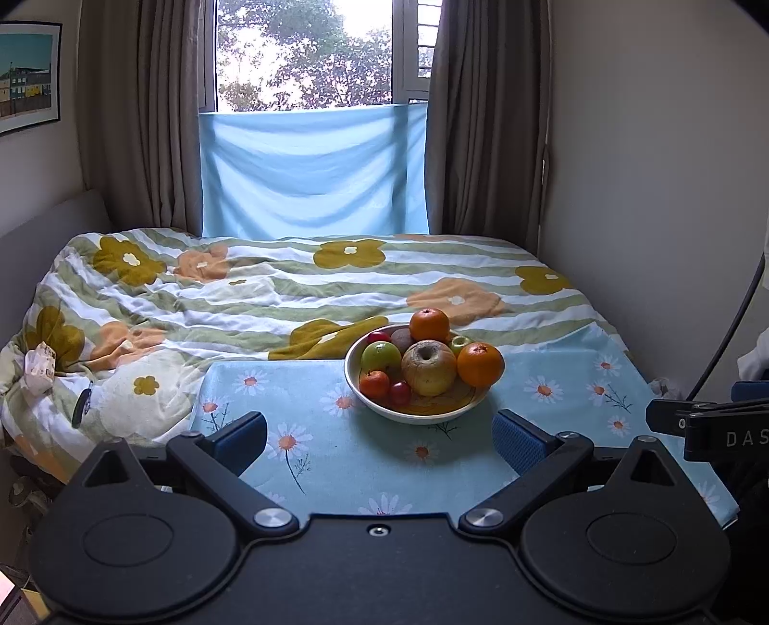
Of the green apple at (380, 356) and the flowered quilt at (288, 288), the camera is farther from the flowered quilt.
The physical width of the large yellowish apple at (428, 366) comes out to 69 millimetres.
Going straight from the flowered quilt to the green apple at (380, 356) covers 722 millimetres.
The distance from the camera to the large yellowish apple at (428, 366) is 432 millimetres.
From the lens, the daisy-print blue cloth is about 405 millimetres away.
